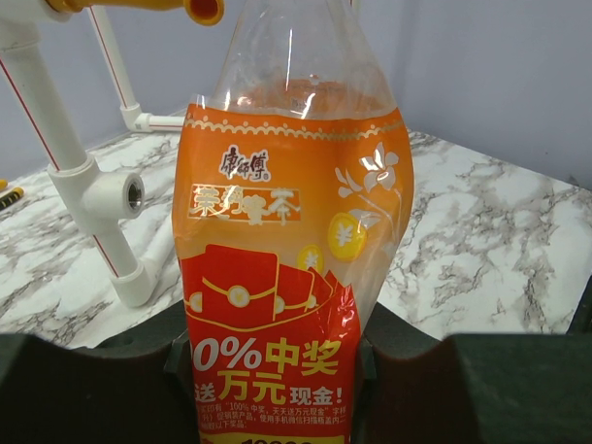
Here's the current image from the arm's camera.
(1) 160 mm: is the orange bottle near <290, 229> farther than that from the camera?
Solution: no
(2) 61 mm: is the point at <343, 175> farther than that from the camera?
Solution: yes
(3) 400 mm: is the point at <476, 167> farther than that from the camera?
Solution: yes
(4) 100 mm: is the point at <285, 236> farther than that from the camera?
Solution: no
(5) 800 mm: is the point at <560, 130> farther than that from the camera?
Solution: no
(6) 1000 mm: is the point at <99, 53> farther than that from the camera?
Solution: no
